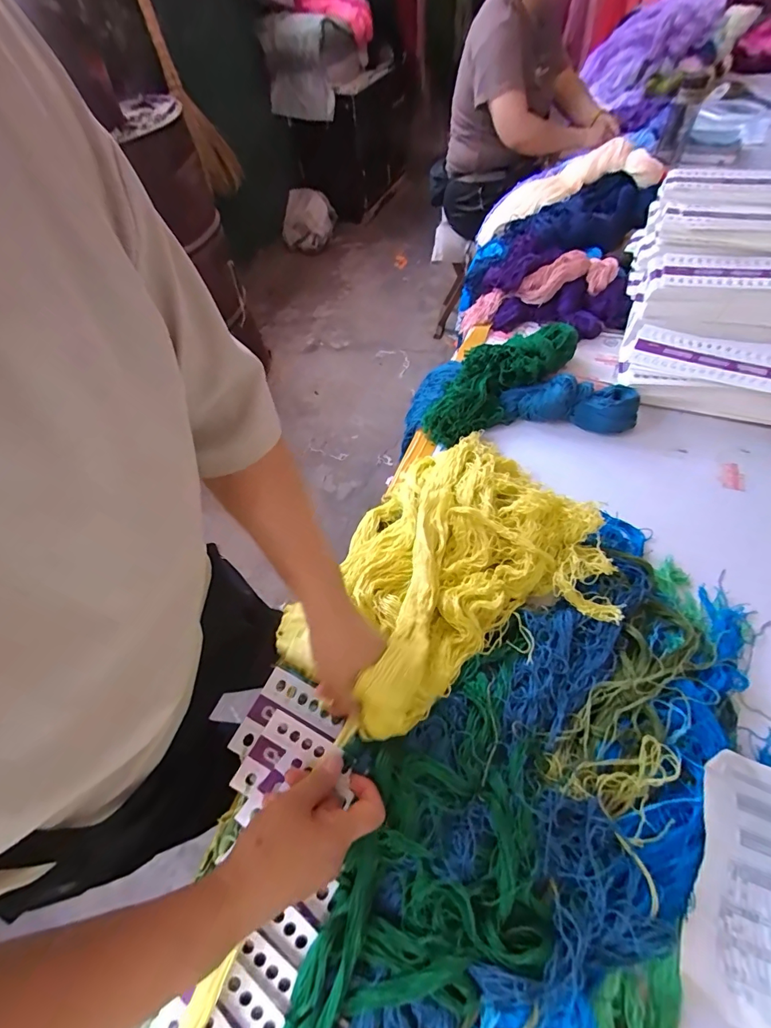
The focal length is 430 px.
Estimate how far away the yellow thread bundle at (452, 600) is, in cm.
53.2
